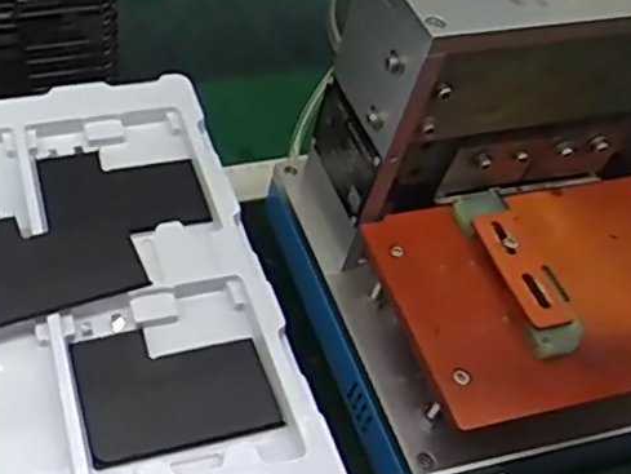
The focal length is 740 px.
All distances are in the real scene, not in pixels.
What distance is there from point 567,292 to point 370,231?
0.375ft

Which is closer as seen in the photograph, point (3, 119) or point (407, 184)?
point (3, 119)

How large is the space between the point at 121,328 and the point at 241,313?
0.062 m

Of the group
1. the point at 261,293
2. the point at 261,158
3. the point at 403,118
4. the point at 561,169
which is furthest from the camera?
the point at 261,158

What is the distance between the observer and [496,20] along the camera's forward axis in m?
0.384

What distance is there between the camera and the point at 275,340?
35.8 centimetres

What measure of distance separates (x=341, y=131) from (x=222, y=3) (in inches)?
14.31

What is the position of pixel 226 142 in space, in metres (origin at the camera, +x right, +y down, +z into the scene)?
(-0.079, -0.082, 0.642)

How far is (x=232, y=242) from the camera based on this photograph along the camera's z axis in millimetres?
389

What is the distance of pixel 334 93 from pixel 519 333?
0.177 metres

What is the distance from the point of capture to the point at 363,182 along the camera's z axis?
44.9 cm

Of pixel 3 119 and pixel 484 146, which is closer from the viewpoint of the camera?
pixel 3 119

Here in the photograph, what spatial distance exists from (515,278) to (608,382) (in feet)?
0.237

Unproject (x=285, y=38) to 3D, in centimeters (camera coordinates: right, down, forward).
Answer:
(-3.4, -20.6, 77.8)

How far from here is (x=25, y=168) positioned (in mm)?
396

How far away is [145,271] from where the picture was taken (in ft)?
1.191

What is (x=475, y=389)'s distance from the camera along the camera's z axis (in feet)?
1.342

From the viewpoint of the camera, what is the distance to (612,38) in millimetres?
418

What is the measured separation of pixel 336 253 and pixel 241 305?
0.149m

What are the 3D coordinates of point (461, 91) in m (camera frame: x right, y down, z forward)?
(0.073, -0.076, 0.408)

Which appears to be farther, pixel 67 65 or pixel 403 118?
pixel 67 65

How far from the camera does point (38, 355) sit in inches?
13.02

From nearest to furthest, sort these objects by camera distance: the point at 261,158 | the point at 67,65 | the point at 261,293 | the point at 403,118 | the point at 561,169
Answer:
the point at 261,293, the point at 403,118, the point at 67,65, the point at 561,169, the point at 261,158
